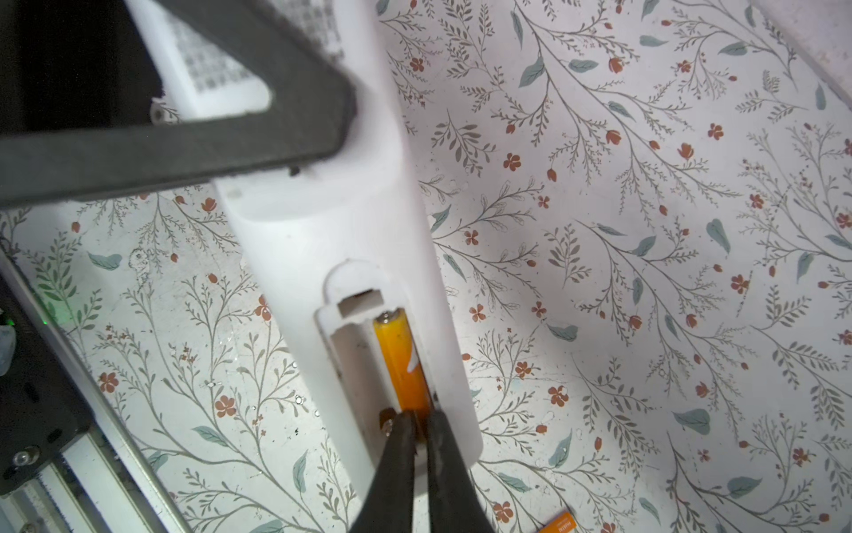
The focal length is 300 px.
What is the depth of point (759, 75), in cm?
31.2
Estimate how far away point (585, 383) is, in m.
0.26
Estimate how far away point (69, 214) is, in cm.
25.0
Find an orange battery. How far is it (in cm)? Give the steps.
Pixel: (392, 328)
Edges: (387, 312), (422, 426)
Size in the image = √((422 − 387)² + (426 − 312)²) = 119 px
Physical size ≈ 3.6 cm
Depth = focal length × physical size ÷ size in the image = 300 × 3.6 ÷ 119 = 9.1 cm
